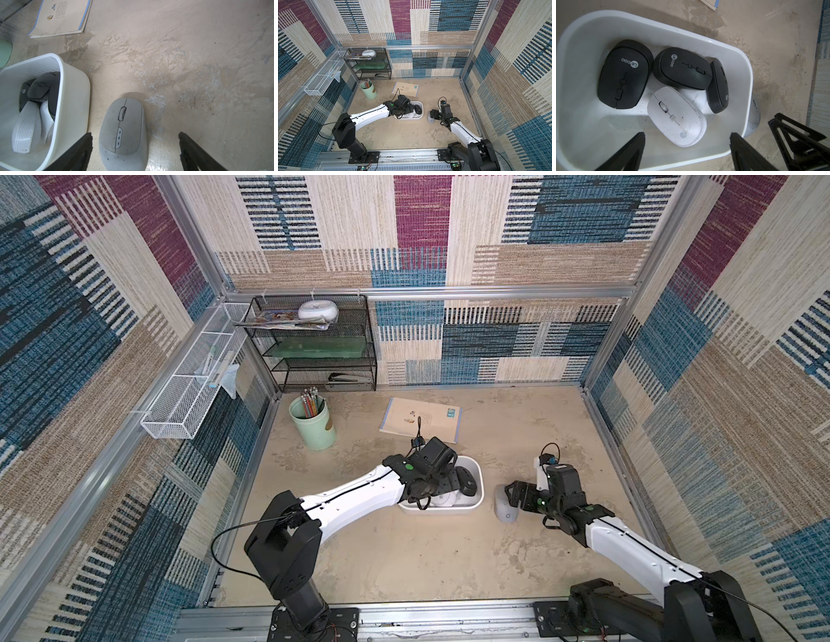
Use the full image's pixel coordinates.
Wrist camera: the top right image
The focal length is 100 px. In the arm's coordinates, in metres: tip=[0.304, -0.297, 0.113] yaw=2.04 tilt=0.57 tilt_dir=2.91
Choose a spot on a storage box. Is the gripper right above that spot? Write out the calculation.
Storage box: pixel (586, 36)
Going straight down, the gripper lands at: (678, 121)
Gap right in the picture ≈ -0.091 m
Gap up in the picture ≈ 0.092 m
Picture right, in the arm's axes = (cos(yaw), sin(yaw)) = (cos(2.04), sin(2.04)) = (-0.452, 0.892)
Picture up, in the arm's axes = (-sin(yaw), cos(yaw)) = (-0.892, -0.452)
Move = gap right * picture right + gap up * picture up = -0.091 * (-0.452, 0.892) + 0.092 * (-0.892, -0.452) = (-0.041, -0.123) m
Target = tip + move = (0.304, -0.297) + (-0.041, -0.123) = (0.263, -0.420) m
Length of the move = sqrt((-0.041)^2 + (-0.123)^2) = 0.130 m
Lined up (within 0.02 m)? 0.130 >= 0.02, so no
